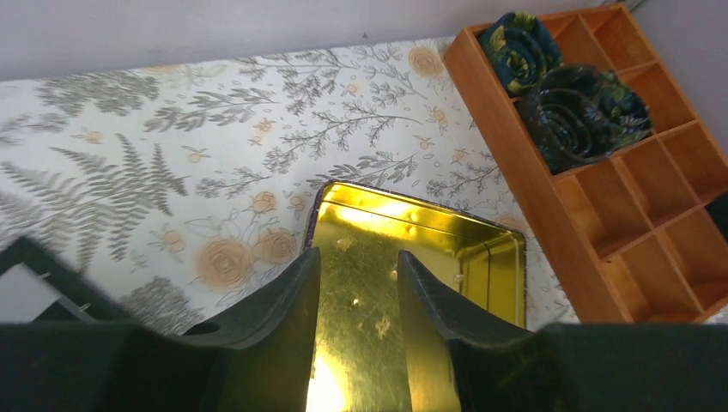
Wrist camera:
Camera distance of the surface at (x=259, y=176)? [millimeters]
307 mm
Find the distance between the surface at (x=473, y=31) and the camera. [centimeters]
36.4 cm
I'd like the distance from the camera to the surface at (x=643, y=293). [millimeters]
378 mm
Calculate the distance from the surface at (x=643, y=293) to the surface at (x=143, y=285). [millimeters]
461 mm
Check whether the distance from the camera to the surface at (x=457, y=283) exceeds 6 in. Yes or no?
yes
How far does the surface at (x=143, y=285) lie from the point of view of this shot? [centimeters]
25.8 cm
